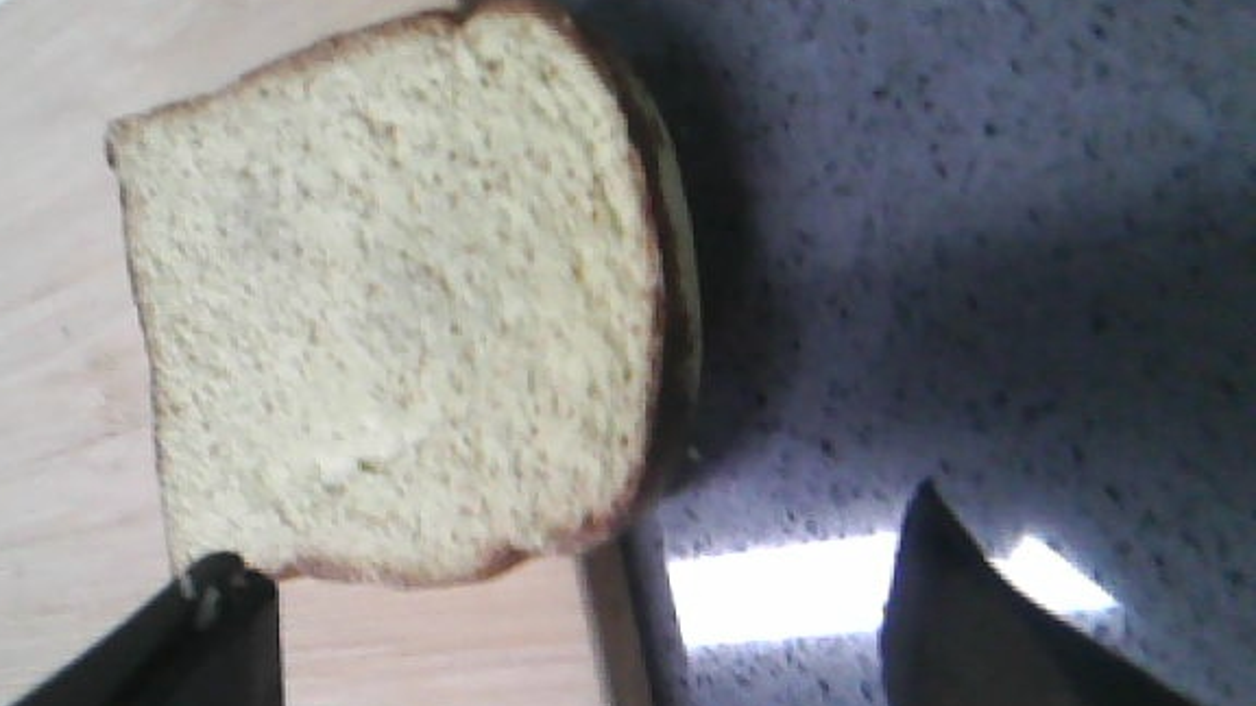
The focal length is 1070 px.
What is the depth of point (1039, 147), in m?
0.182
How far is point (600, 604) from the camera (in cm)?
21.7
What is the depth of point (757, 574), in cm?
21.1
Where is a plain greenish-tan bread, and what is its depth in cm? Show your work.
Pixel: (411, 256)
Endpoints: (374, 30), (458, 581)
Span in pixels = √((458 − 374)² + (581 − 30)²) = 557 px
True span ≈ 11.1 cm
Depth = focal length × true span ÷ span in pixels = 1070 × 11.1 ÷ 557 = 21.3 cm
